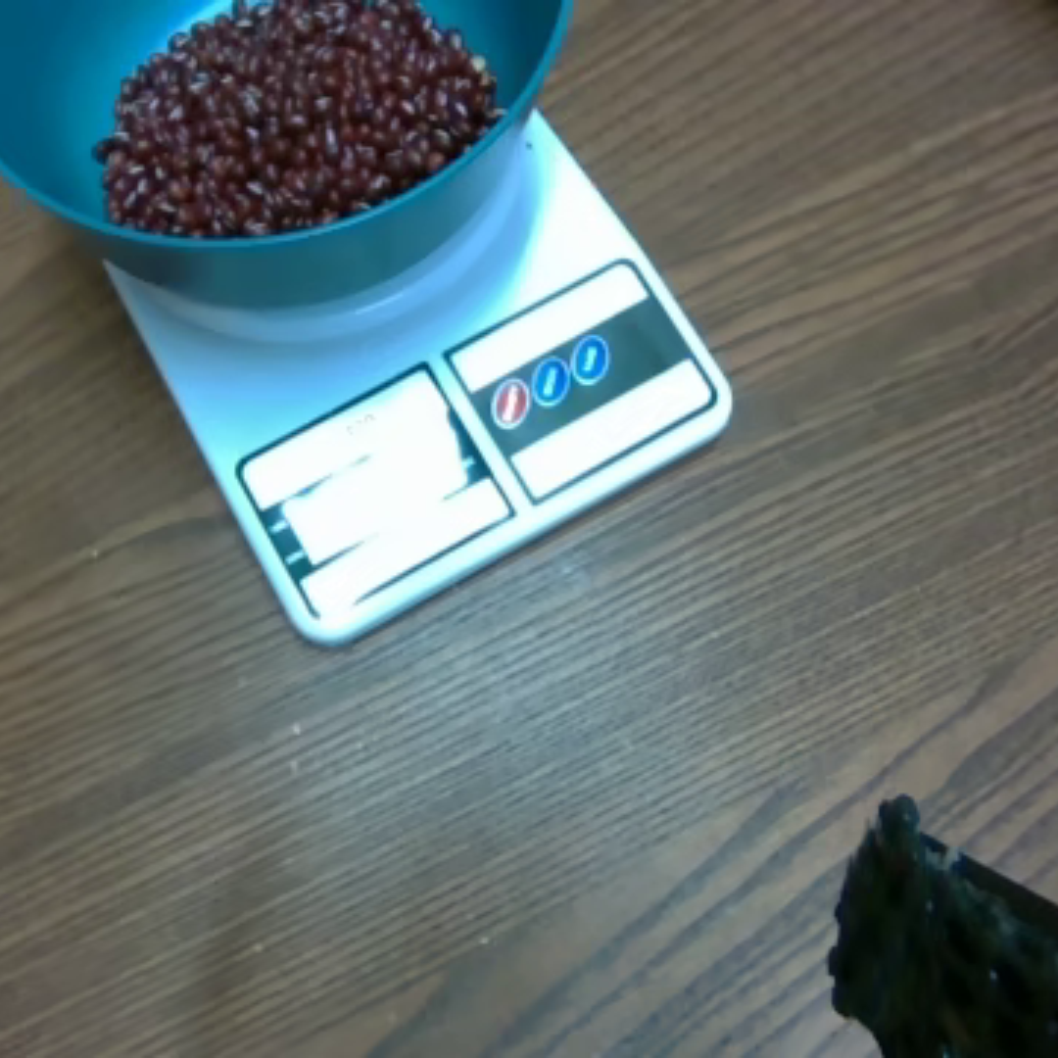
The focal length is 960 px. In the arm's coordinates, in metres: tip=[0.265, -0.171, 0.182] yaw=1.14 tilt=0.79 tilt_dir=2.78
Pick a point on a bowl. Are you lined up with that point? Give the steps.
Bowl: at (39, 57)
Where the gripper would land if lowered straight down: (442, 862)
Error right in the image ≈ -0.117 m
Error up in the image ≈ 0.224 m
Image right, in the arm's axes = (cos(yaw), sin(yaw)) = (cos(1.14), sin(1.14)) = (0.418, 0.909)
Image up, in the arm's axes = (-sin(yaw), cos(yaw)) = (-0.909, 0.418)
Move = error right × image right + error up × image up = -0.117 × (0.418, 0.909) + 0.224 × (-0.909, 0.418) = (-0.253, -0.013) m
New position = tip + move = (0.265, -0.171) + (-0.253, -0.013) = (0.012, -0.184) m
Distance to move = √((-0.253)² + (-0.013)²) = 0.253 m
Lined up (within 0.02 m)? 0.253 ≥ 0.02, so no
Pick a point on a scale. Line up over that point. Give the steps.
Scale: at (439, 409)
Where the gripper would land if lowered straight down: (442, 862)
Error right in the image ≈ 0.000 m
Error up in the image ≈ 0.132 m
Image right, in the arm's axes = (cos(yaw), sin(yaw)) = (cos(1.14), sin(1.14)) = (0.418, 0.909)
Image up, in the arm's axes = (-sin(yaw), cos(yaw)) = (-0.909, 0.418)
Move = error right × image right + error up × image up = 0.000 × (0.418, 0.909) + 0.132 × (-0.909, 0.418) = (-0.120, 0.055) m
New position = tip + move = (0.265, -0.171) + (-0.120, 0.055) = (0.145, -0.116) m
Distance to move = √((-0.120)² + 0.055²) = 0.132 m
Lined up to begin with (within 0.02 m)? 0.132 ≥ 0.02, so no
